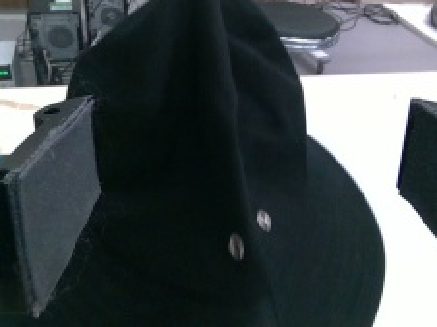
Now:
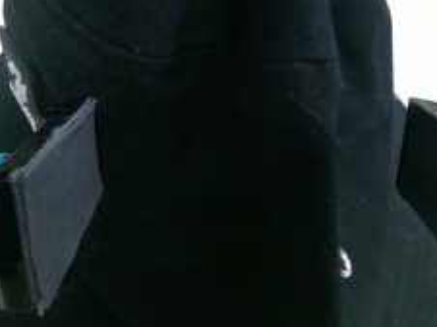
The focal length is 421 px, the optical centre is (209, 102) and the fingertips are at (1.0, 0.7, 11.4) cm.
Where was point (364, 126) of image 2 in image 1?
[282, 151]
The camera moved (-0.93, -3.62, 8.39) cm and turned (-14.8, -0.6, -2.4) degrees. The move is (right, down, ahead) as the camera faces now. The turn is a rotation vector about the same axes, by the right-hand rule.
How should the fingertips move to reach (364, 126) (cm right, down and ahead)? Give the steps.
In image 1: (282, 151)
Lens distortion: small
Without the rotation = (282, 151) rotated by (14.8, 0.6, 2.4) degrees = (287, 45)
Parallax in y = 45 − 126 = -81 px
Pixels from centre = 45 − 102 = -57 px
Depth = (focal length × move down − pixels from centre × move ahead) / parallax = (421 × (-3.62) − (-57) × 8.39) / (-81) = (-1524.02 − (-478.23)) / (-81) = -1045.79 / (-81) = 12.9 cm
Right of the camera = (x − centre x) × depth / focal length = (364 − 209) × 12.9 / 421 = 4.7 cm
Down from the camera = (y − centre y) × depth / focal length = (126 − 102) × 12.9 / 421 = 0.7 cm
From the fingertips = (right, down, depth) − fingertips = (4.7, 0.7, 12.9) − (1.0, 0.7, 11.4) = (3.7, 0.0, 1.5) cm
Between the fingers? maybe
